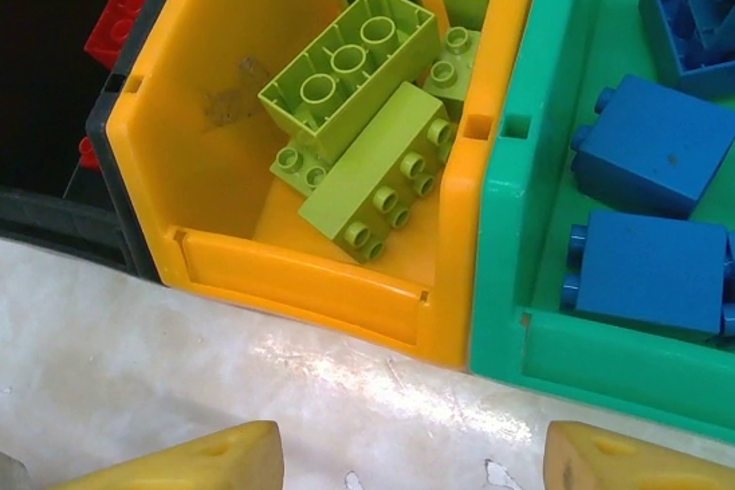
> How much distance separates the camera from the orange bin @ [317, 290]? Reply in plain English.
Relative to the camera, the orange bin @ [317, 290] sits at a depth of 17.2 centimeters.
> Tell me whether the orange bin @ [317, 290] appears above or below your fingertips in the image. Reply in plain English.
In the image, the orange bin @ [317, 290] is above the fingertips.
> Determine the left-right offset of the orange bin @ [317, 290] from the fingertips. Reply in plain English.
Relative to the jaws, the side-to-side position of the orange bin @ [317, 290] is 3.1 centimeters left.
